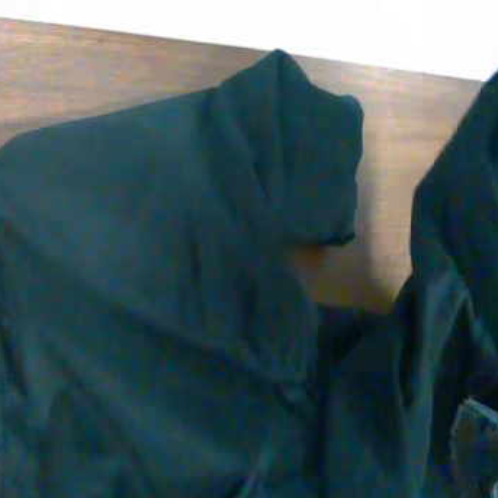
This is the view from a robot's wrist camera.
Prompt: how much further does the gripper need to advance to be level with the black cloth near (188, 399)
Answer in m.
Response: 0.141m or so.

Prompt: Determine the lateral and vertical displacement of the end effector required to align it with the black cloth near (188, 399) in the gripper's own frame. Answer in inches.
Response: Shift 0.9in left and 4.8in down.

